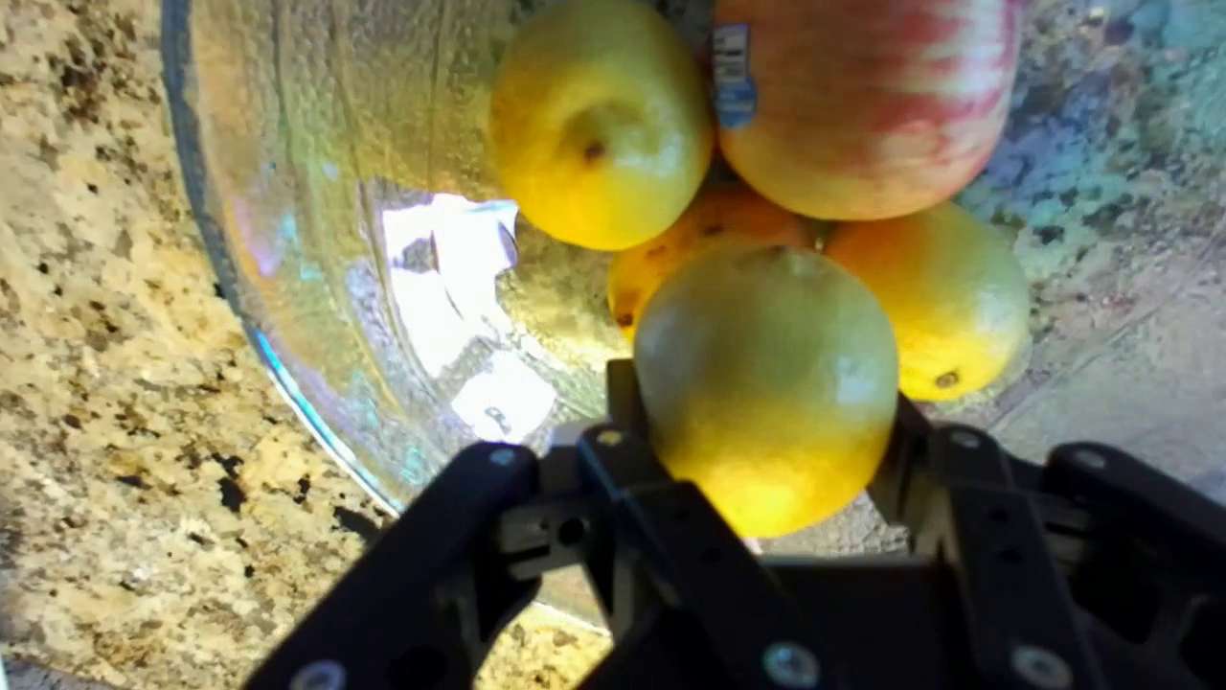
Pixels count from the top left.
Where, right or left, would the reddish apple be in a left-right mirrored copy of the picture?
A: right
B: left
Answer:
B
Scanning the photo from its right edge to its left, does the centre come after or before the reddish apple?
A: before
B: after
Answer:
B
